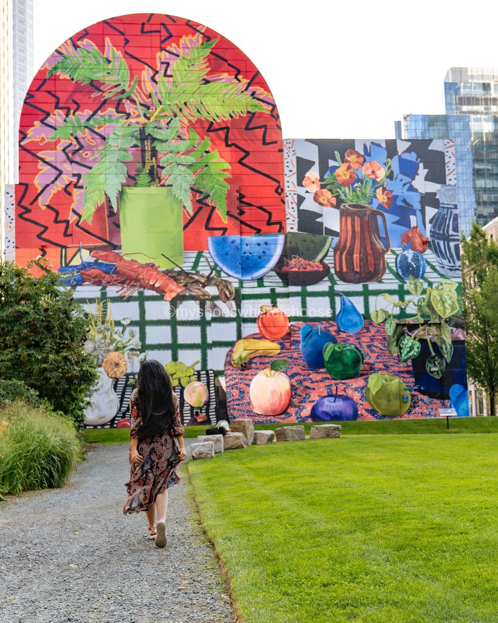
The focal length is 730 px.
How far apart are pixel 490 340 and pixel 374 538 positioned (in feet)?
116

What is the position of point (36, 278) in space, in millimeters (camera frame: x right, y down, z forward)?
(-6820, -1043, 23516)

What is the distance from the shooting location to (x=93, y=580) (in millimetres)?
5938

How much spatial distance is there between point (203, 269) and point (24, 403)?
1463 centimetres

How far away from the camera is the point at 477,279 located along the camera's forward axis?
4253 cm

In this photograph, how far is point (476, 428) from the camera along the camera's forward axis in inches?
1126

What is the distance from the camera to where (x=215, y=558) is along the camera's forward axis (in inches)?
253

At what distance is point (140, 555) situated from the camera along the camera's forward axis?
22.4ft

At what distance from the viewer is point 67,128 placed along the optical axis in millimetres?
32125

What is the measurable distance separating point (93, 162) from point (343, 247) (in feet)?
37.9

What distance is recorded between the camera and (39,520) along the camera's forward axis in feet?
31.3

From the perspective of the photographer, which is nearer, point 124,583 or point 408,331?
point 124,583

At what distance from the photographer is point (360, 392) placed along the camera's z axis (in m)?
31.4

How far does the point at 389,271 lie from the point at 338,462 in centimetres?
1863

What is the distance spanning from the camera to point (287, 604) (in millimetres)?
4773

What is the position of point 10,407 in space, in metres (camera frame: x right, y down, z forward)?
(-5.45, 2.19, 16.77)

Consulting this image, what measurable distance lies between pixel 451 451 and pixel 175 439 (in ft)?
33.4

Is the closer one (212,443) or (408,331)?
(212,443)

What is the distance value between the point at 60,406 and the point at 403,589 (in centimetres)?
1897

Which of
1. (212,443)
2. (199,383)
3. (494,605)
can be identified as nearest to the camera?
(494,605)

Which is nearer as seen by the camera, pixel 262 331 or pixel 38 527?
pixel 38 527

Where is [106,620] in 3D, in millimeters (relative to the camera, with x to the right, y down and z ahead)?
(-933, 2016, 4793)

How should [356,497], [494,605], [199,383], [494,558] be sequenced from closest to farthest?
1. [494,605]
2. [494,558]
3. [356,497]
4. [199,383]
